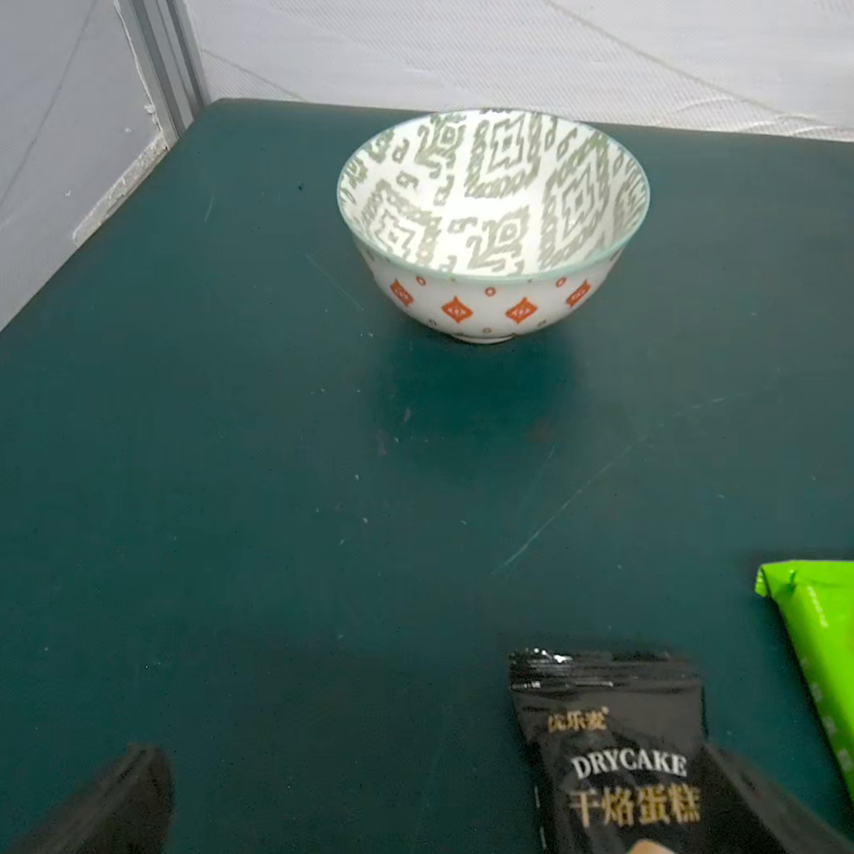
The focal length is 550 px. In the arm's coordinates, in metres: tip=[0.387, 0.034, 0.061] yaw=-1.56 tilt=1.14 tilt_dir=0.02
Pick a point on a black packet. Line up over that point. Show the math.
Black packet: at (613, 786)
Spot straight below the gripper: (438, 829)
Offset right in the picture ≈ 0.041 m
Offset up in the picture ≈ 0.007 m
Picture right, in the arm's axes = (cos(yaw), sin(yaw)) = (cos(-1.56), sin(-1.56)) = (0.011, -1.000)
Picture up, in the arm's axes = (-sin(yaw), cos(yaw)) = (1.000, 0.011)
Move = offset right * picture right + offset up * picture up = 0.041 * (0.011, -1.000) + 0.007 * (1.000, 0.011) = (0.007, -0.041) m
New position = tip + move = (0.387, 0.034) + (0.007, -0.041) = (0.394, -0.007) m
Distance to move = sqrt(0.007^2 + (-0.041)^2) = 0.042 m
Lined up to begin with (within 0.02 m)? 0.042 >= 0.02, so no
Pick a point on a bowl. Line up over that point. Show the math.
Bowl: at (490, 220)
Spot straight below the gripper: (438, 829)
Offset right in the picture ≈ 0.029 m
Offset up in the picture ≈ 0.248 m
Picture right, in the arm's axes = (cos(yaw), sin(yaw)) = (cos(-1.56), sin(-1.56)) = (0.011, -1.000)
Picture up, in the arm's axes = (-sin(yaw), cos(yaw)) = (1.000, 0.011)
Move = offset right * picture right + offset up * picture up = 0.029 * (0.011, -1.000) + 0.248 * (1.000, 0.011) = (0.248, -0.026) m
New position = tip + move = (0.387, 0.034) + (0.248, -0.026) = (0.635, 0.008) m
Distance to move = sqrt(0.248^2 + (-0.026)^2) = 0.249 m
Lined up to begin with (within 0.02 m)? 0.249 >= 0.02, so no
